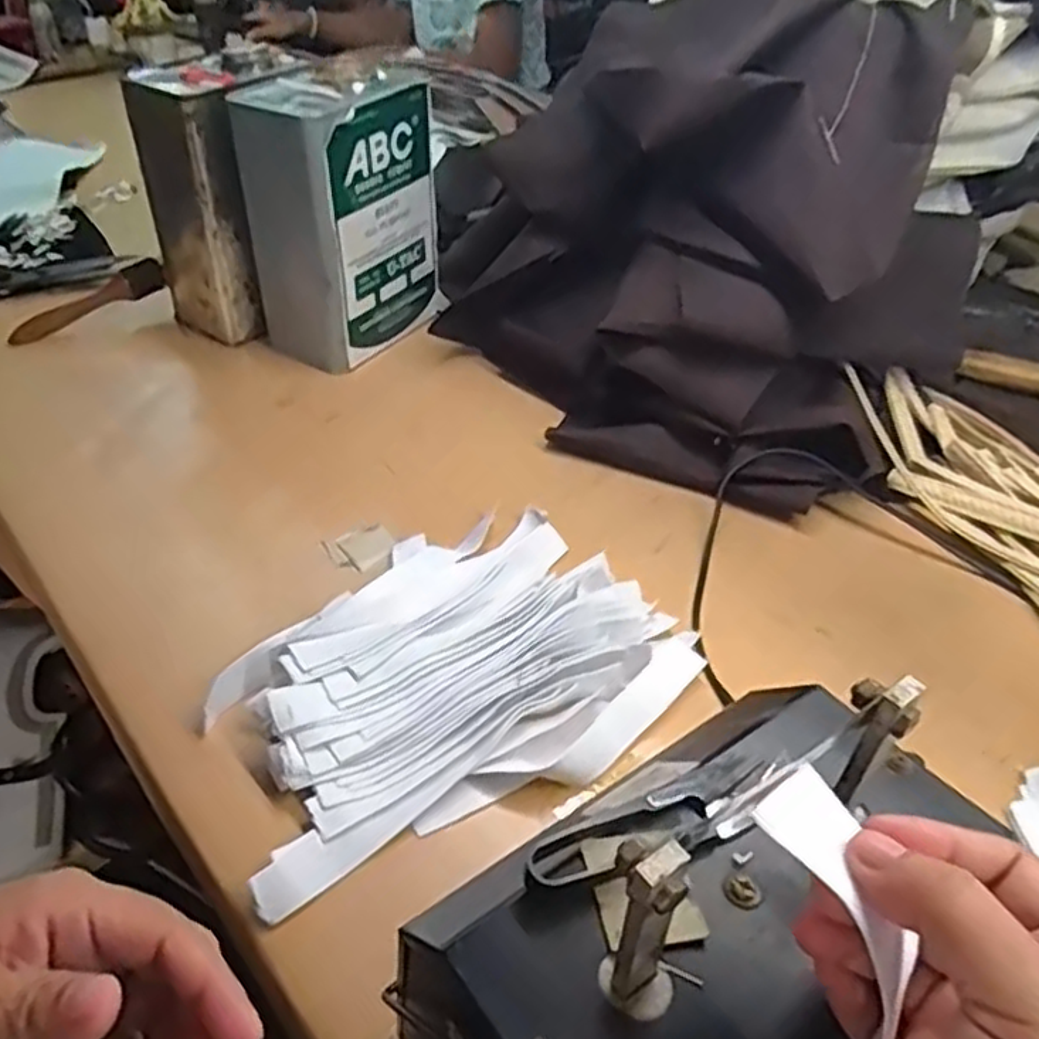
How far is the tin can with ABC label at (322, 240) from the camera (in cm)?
80.4
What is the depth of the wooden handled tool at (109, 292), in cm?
88.5
